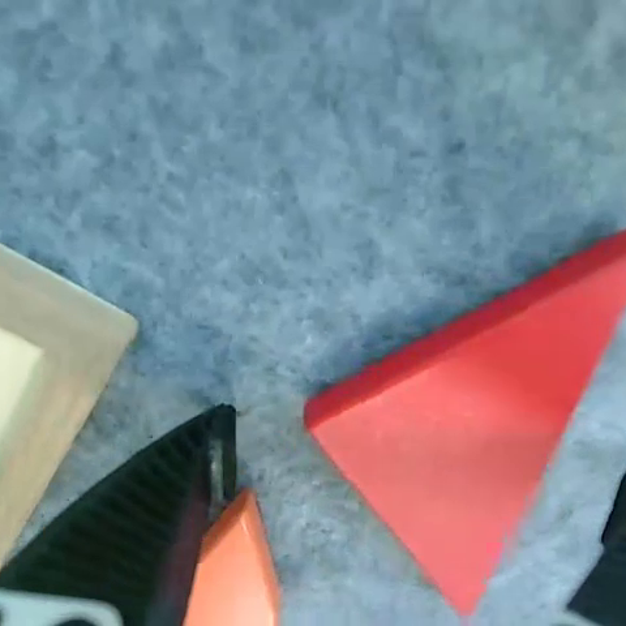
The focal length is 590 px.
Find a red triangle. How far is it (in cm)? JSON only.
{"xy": [479, 417], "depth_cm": 10.6}
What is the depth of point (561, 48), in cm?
9.1
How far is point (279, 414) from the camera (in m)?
0.123
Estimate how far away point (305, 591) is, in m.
0.145
